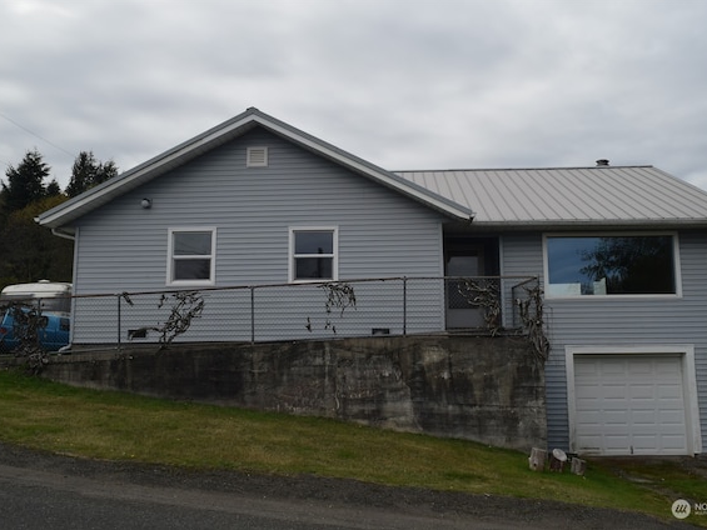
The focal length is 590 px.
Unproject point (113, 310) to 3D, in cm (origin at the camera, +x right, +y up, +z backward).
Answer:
(-523, -99, -1304)

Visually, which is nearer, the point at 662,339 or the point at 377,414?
the point at 377,414

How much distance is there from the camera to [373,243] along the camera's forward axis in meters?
13.1

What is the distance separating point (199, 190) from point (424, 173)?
6942mm

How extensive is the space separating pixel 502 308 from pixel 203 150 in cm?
746

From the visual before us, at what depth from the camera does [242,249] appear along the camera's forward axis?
523 inches

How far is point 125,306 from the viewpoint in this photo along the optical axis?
12.9 metres

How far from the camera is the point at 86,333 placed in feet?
43.1

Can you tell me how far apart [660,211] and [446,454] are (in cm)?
763

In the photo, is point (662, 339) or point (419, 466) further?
point (662, 339)

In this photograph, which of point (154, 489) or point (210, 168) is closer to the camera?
point (154, 489)

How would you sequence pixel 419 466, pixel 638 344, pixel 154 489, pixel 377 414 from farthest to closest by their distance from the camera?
pixel 638 344, pixel 377 414, pixel 419 466, pixel 154 489

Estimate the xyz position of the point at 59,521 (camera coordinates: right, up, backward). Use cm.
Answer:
(-289, -253, -591)

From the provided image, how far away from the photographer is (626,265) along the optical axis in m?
13.0

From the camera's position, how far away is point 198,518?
6.13 meters

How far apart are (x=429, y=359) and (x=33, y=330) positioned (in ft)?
26.2

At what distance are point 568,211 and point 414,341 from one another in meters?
4.99

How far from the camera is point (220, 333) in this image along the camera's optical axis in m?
12.9

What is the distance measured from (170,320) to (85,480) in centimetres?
536

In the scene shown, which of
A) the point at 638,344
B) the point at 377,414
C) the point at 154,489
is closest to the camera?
the point at 154,489

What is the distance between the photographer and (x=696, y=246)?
12.9m

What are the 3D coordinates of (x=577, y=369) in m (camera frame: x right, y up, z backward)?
(4.84, -2.26, -12.77)

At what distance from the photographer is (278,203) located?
43.9ft
